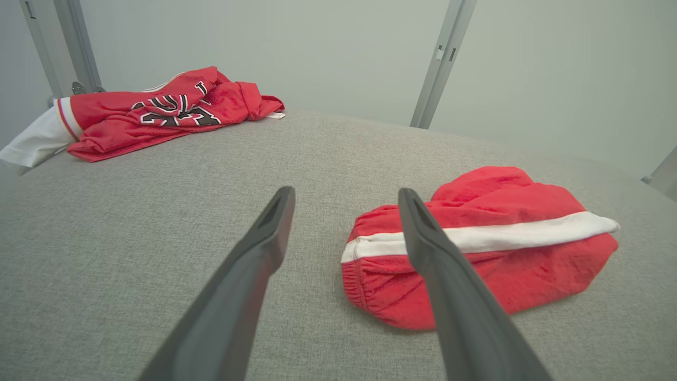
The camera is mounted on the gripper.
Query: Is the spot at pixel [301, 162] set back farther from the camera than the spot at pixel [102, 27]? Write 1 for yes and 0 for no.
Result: 0
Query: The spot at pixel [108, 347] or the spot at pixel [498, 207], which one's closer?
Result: the spot at pixel [108, 347]
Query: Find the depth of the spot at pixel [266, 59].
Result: about 29.1 inches
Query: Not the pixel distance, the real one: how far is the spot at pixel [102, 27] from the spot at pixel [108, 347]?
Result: about 35.7 inches
